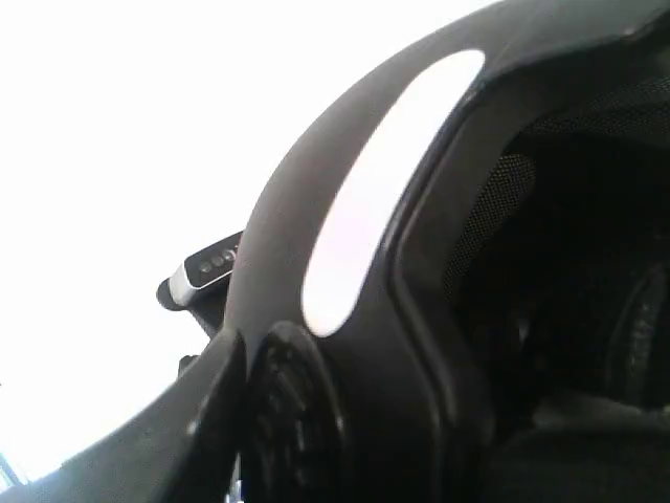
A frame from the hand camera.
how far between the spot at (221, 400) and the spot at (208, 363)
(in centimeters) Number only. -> 0.9
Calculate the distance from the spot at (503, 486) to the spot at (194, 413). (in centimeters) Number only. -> 4.8
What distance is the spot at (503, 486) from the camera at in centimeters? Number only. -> 5.8
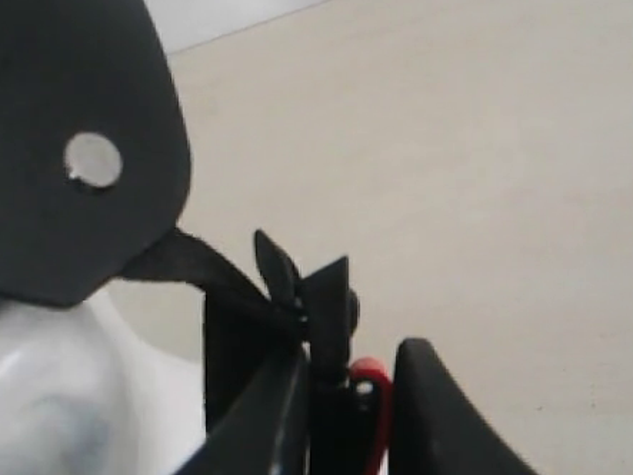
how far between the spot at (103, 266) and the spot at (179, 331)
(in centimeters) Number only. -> 42.0
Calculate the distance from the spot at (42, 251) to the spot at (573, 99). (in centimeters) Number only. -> 39.7
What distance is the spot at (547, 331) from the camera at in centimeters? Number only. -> 36.0
